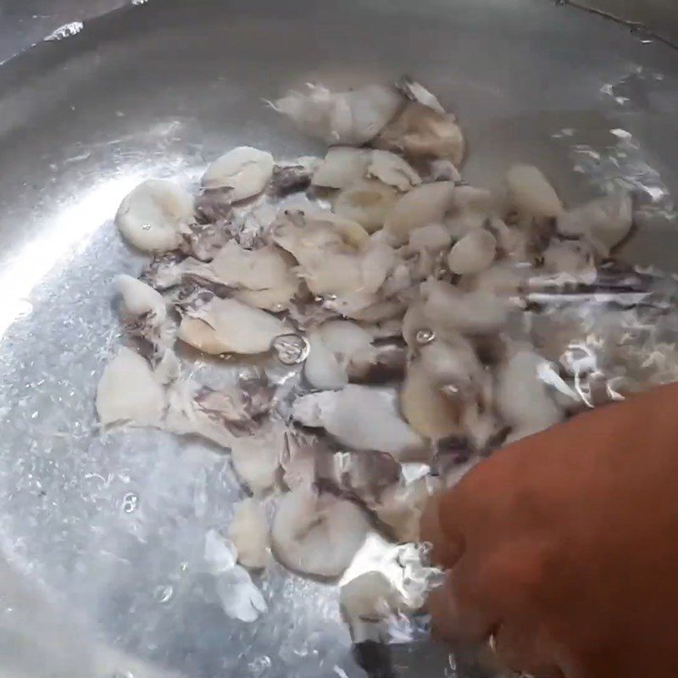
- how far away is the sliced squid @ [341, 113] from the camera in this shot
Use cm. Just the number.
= 61.9
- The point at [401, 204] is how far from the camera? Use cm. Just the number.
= 58.5
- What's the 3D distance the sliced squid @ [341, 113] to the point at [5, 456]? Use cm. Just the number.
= 23.4
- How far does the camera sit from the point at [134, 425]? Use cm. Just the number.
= 57.2
